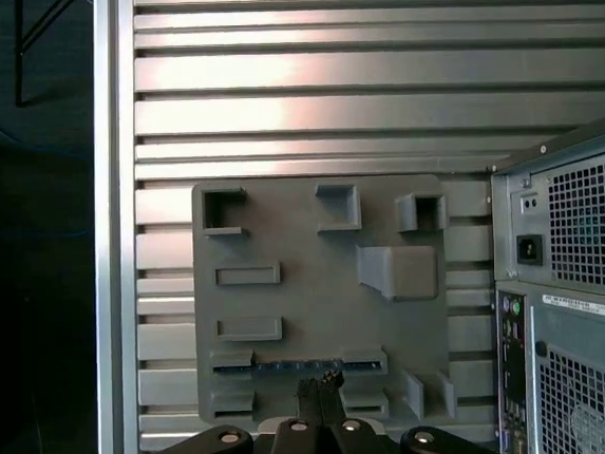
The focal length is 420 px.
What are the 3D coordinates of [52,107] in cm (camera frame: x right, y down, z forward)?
(-73.7, -35.4, 120.6)

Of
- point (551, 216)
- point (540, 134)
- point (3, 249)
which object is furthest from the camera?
point (3, 249)

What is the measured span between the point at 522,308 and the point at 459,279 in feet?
0.202

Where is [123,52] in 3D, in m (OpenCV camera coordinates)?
(-0.162, -0.158, 0.373)

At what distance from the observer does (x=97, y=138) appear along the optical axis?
0.370m

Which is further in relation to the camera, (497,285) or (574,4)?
(574,4)

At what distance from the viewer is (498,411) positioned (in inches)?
14.05

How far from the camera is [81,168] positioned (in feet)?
3.909

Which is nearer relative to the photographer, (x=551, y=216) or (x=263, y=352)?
(x=551, y=216)

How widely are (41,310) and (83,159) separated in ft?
1.474

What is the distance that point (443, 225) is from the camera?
1.084ft

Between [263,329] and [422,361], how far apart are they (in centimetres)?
14.1

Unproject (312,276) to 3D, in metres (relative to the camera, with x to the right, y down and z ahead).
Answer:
(0.008, 0.042, 0.361)

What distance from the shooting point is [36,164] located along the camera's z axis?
119.5cm

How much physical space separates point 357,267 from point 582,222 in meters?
0.165

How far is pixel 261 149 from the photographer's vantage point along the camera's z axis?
0.373 meters

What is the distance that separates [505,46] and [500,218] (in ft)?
0.520

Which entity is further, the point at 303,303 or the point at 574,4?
the point at 574,4

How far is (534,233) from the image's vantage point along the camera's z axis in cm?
32.7

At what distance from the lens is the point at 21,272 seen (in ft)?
3.826

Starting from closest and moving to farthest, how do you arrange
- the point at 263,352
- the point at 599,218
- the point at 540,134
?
the point at 599,218 < the point at 263,352 < the point at 540,134

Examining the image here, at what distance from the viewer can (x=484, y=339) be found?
0.371 metres

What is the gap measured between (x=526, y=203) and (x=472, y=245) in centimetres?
5.7
